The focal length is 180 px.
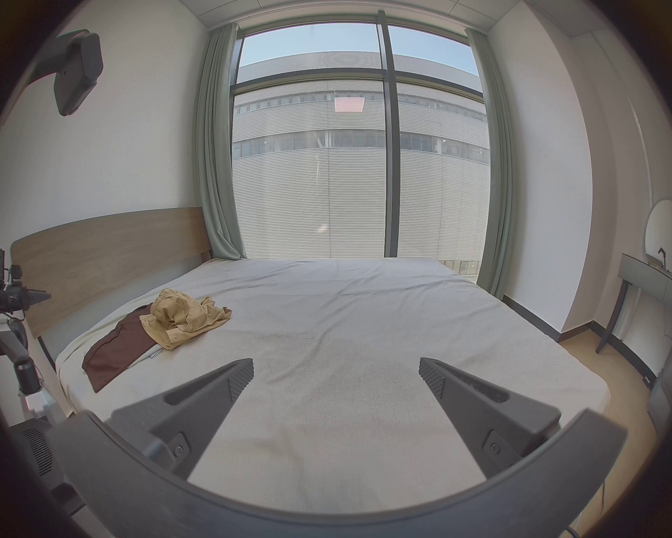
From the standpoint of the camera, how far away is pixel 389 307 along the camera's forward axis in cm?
69.6

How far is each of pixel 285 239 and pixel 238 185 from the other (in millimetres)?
649

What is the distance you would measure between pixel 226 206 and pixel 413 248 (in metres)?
1.61

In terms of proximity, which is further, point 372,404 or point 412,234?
point 412,234

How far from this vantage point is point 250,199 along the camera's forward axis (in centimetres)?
146.0

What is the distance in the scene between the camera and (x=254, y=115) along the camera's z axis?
123.9 cm

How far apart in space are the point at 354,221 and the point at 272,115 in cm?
122.0

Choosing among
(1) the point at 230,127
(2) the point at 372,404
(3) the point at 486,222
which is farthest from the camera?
(3) the point at 486,222

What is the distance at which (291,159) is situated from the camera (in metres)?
1.38

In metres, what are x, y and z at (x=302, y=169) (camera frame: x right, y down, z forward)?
(-0.274, -0.840, 1.410)

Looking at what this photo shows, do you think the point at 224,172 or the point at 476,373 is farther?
the point at 224,172

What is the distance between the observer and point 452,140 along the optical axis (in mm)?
1189

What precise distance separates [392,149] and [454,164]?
0.57 m

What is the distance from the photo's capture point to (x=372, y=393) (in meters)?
0.34

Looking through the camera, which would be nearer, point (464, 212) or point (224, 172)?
point (224, 172)

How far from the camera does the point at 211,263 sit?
131.0 centimetres

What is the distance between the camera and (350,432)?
25.8 centimetres

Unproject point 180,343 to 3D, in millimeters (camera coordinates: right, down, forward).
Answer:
(-491, 237, 440)

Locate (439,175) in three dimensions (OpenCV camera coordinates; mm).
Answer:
(882, -786, 1290)

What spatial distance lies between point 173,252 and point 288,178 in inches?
42.69

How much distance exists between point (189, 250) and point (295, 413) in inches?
58.42

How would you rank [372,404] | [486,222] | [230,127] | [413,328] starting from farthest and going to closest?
1. [486,222]
2. [230,127]
3. [413,328]
4. [372,404]

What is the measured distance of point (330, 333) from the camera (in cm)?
54.6
